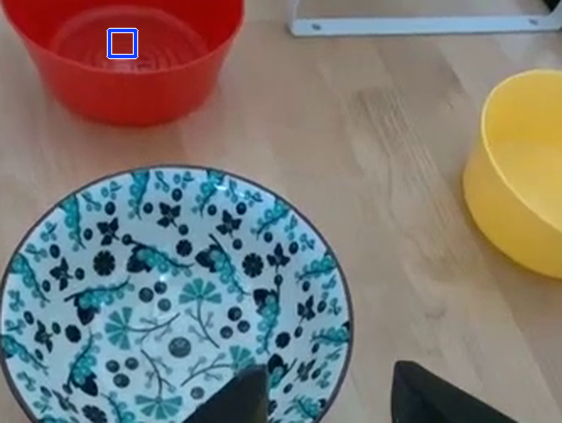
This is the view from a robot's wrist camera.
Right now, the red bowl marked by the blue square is 28.3 centimetres from the gripper tips.
